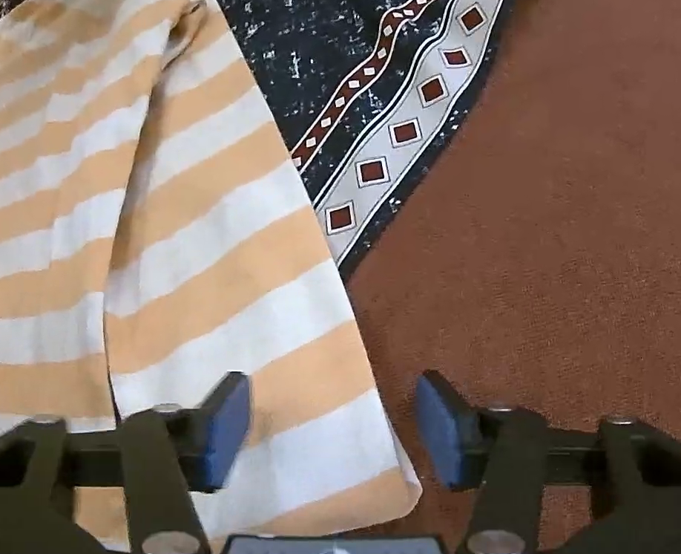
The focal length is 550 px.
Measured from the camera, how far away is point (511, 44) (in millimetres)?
206

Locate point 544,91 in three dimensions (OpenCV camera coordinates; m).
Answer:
(0.078, -0.070, 0.193)

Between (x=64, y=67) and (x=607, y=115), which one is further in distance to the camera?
(x=64, y=67)

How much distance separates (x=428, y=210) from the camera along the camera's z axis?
0.193 m

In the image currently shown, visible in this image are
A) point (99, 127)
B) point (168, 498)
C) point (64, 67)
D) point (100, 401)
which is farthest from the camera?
point (64, 67)

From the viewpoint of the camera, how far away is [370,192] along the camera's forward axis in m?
0.204

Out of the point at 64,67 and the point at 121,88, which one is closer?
the point at 121,88

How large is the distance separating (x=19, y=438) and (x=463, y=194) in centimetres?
15.8

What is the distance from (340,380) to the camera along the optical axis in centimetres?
17.1

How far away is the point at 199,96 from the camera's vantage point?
0.256 m

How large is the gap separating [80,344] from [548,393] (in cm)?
19.4

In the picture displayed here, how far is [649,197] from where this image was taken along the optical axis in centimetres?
16.5

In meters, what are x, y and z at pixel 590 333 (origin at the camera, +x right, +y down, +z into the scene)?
(0.078, 0.018, 0.160)

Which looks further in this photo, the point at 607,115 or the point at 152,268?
the point at 152,268

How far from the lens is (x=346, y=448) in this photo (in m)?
0.161

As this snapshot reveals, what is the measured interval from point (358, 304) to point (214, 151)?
0.101 m

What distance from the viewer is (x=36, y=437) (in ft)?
0.258

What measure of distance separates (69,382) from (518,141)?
0.212 metres

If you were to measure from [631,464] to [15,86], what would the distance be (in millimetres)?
441

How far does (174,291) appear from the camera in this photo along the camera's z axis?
0.218 meters

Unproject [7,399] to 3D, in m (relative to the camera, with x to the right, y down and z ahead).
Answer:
(-0.166, 0.064, 0.237)

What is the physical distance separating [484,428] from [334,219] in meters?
0.124

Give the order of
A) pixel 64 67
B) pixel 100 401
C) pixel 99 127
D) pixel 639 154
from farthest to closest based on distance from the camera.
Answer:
pixel 64 67 > pixel 99 127 > pixel 100 401 > pixel 639 154
